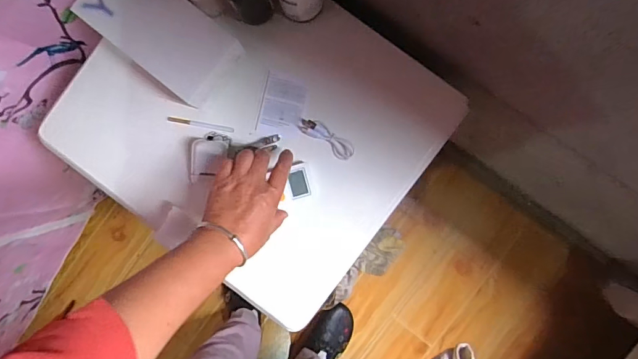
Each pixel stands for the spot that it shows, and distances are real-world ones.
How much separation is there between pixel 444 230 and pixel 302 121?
2.048 feet

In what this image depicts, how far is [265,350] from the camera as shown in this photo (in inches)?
41.85

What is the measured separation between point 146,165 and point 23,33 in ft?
0.692

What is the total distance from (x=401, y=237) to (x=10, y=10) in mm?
870

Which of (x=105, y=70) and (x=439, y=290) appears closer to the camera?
(x=105, y=70)

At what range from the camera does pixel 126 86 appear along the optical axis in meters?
0.520

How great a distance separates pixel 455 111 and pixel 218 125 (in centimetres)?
30.0

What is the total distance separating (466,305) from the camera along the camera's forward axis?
1023 millimetres

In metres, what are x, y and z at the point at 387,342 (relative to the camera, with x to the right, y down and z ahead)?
(0.170, 0.403, 1.046)

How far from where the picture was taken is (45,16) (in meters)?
0.478

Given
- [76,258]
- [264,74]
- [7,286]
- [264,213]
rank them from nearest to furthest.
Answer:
[264,213] → [264,74] → [7,286] → [76,258]

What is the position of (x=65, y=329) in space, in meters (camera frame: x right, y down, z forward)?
(-0.181, 0.107, 0.292)

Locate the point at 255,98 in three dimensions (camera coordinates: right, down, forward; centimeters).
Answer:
(-8.2, -10.6, 52.0)

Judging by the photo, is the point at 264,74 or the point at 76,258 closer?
the point at 264,74

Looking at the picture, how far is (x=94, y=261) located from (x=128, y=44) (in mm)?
746

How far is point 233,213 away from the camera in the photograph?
420 millimetres

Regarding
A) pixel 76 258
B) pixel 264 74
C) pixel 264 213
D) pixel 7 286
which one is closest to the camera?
pixel 264 213

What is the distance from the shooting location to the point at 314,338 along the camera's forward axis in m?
0.975

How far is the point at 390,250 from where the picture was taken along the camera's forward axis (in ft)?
3.358

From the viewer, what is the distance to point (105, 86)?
51.9 centimetres

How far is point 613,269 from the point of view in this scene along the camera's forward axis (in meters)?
0.914

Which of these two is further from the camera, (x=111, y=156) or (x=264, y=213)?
(x=111, y=156)

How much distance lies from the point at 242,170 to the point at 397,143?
0.674 ft
